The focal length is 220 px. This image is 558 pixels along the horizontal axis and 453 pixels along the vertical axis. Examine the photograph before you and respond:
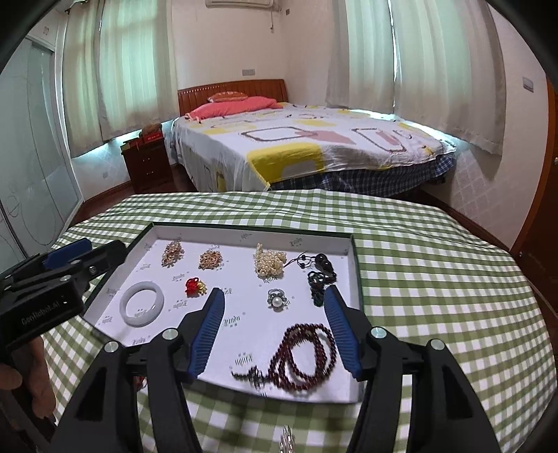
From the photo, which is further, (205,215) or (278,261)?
(205,215)

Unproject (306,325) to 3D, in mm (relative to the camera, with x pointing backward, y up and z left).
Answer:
(-198, -85, -33)

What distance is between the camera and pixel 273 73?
2.171 metres

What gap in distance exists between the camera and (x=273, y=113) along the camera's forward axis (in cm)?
141.9

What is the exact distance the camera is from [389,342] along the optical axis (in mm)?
67

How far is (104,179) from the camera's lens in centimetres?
183.1

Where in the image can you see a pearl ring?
(277, 299)

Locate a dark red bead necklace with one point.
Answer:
[301, 355]

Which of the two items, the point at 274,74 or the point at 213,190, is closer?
the point at 213,190

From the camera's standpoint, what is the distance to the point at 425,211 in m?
0.406

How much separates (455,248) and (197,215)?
1.623ft

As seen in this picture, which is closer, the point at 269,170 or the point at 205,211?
the point at 205,211

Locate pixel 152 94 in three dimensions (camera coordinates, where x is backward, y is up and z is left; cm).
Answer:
(-160.1, 152.7, 127.5)

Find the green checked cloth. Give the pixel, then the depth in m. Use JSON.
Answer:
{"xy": [436, 278], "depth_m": 0.238}

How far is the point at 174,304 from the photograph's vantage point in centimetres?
23.8

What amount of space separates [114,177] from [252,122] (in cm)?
193.8

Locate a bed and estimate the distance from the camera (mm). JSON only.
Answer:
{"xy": [297, 147], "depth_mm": 526}

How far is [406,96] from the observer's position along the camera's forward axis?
3.486ft

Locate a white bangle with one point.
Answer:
(142, 304)

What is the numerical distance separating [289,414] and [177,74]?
2.727 meters

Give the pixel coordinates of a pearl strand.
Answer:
(268, 263)

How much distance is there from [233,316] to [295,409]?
0.398ft

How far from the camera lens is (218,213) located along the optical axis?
1.286ft
